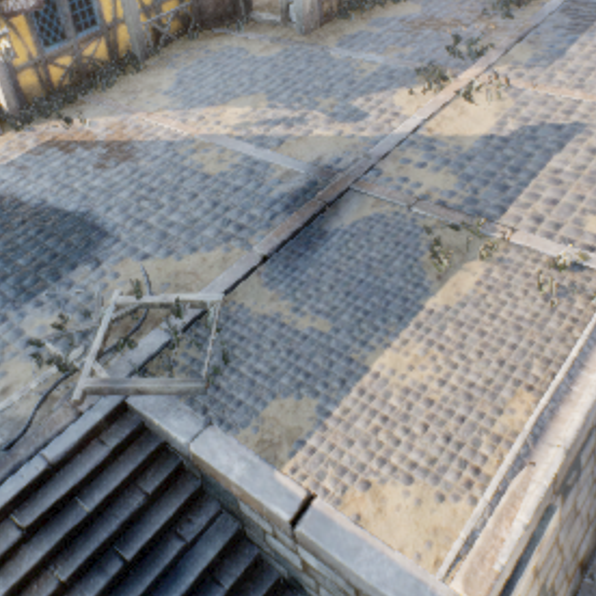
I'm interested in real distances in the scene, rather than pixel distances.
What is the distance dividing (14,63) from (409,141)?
811 cm

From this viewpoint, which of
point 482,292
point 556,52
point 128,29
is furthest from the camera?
point 128,29

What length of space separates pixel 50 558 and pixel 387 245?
216 inches

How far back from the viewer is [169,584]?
762cm

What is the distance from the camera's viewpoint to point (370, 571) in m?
6.44

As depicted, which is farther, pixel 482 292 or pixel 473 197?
pixel 473 197

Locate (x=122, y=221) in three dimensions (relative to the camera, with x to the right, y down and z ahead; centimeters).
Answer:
(-278, -124, 1059)

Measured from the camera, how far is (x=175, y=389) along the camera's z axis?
784cm

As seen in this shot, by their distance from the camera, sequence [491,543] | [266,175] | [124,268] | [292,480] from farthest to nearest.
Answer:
[266,175] > [124,268] > [292,480] > [491,543]

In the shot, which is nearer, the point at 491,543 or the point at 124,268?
the point at 491,543

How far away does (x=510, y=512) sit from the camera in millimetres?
6712

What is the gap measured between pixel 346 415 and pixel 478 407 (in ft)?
4.39

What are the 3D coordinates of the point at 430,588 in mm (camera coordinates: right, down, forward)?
(1044, 2301, 6306)

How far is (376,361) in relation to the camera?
812 centimetres

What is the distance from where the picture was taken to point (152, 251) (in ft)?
32.6

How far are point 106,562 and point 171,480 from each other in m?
1.03

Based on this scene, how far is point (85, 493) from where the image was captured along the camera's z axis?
24.9ft

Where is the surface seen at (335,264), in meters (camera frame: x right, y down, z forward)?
(0.47, -0.51, 9.40)

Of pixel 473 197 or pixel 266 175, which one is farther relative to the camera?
pixel 266 175

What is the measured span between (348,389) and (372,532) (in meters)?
1.60

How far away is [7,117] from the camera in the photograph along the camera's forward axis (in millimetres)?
13493

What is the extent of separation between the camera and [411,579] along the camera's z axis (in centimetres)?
637

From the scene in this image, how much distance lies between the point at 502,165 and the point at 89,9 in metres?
9.32
